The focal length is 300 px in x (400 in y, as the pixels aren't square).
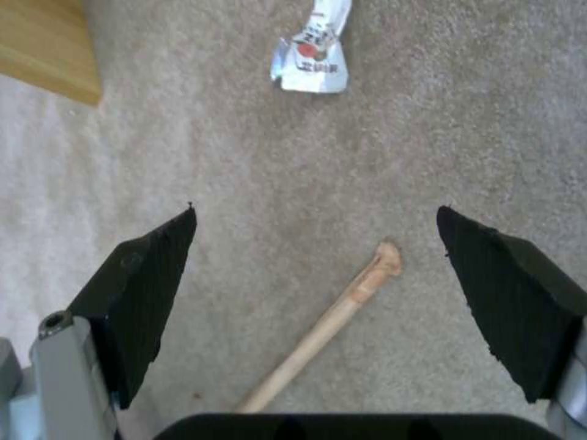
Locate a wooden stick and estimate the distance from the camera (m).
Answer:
[330, 323], 0.251 m

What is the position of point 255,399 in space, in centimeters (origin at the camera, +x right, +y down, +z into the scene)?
(-3.7, 13.0, 28.2)

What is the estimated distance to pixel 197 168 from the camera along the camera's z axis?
0.33 meters

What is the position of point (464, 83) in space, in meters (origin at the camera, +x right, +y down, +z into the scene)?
(0.124, -0.074, 0.213)

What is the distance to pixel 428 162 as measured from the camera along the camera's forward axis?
0.731ft

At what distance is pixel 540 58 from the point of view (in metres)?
0.19

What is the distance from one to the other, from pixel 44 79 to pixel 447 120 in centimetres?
49.4

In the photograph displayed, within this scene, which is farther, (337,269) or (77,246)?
(77,246)

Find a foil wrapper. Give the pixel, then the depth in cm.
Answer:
[312,52], 25.9 cm

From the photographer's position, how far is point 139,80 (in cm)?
38.8

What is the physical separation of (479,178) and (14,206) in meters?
0.73

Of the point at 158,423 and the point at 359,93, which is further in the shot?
the point at 158,423

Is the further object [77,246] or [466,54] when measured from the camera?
[77,246]

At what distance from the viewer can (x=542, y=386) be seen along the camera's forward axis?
0.07 meters

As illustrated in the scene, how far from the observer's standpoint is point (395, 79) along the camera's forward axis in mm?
237

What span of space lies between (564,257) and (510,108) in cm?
8.0

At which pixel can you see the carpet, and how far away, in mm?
(315,209), 265 mm

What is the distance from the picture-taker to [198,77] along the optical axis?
0.34 meters

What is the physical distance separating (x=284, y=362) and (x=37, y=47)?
1.476ft

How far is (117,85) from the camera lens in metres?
0.41
